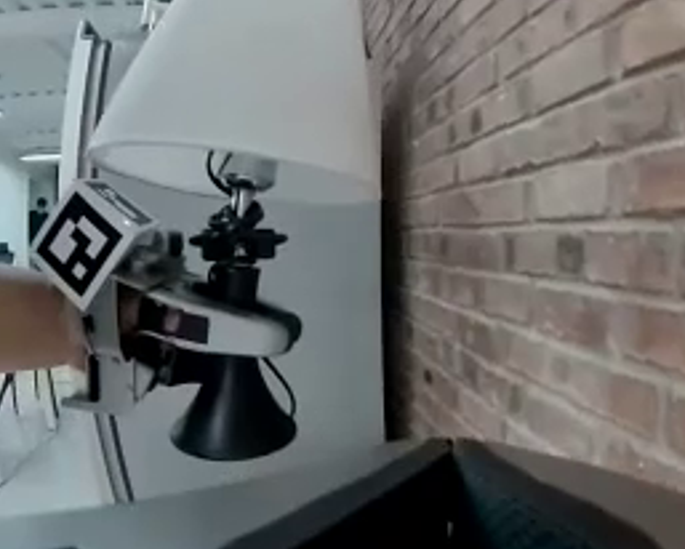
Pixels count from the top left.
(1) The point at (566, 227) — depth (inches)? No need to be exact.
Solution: 13 inches
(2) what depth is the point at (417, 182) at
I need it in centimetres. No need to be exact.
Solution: 74 centimetres
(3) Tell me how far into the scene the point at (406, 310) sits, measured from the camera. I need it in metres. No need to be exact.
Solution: 0.83 metres
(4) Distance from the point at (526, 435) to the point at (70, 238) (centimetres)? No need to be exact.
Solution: 47 centimetres
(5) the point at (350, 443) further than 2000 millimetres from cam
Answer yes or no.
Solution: no
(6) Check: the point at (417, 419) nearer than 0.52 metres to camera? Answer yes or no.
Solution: no
